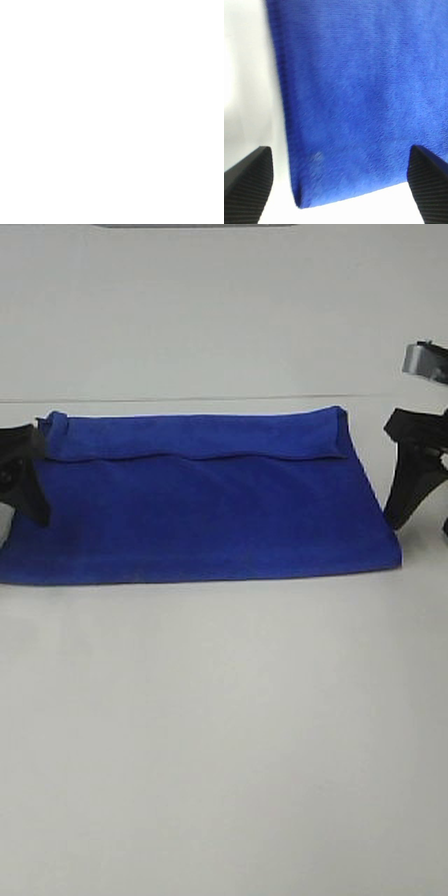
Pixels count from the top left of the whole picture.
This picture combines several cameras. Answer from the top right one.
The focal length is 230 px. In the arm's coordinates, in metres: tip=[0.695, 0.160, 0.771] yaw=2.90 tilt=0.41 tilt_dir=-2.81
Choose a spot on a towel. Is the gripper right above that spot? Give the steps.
Towel: at (379, 93)
Going straight down, the gripper lands at: (321, 141)
Error right in the image ≈ 0.045 m
Error up in the image ≈ 0.031 m
Image right, in the arm's axes = (cos(yaw), sin(yaw)) = (cos(2.90), sin(2.90)) = (-0.971, 0.239)
Image up, in the arm's axes = (-sin(yaw), cos(yaw)) = (-0.239, -0.971)
Move = error right × image right + error up × image up = 0.045 × (-0.971, 0.239) + 0.031 × (-0.239, -0.971) = (-0.051, -0.019) m
Target = tip + move = (0.695, 0.160) + (-0.051, -0.019) = (0.644, 0.141) m
Length of the move = √((-0.051)² + (-0.019)²) = 0.054 m
Lined up (within 0.02 m)? 0.054 ≥ 0.02, so no
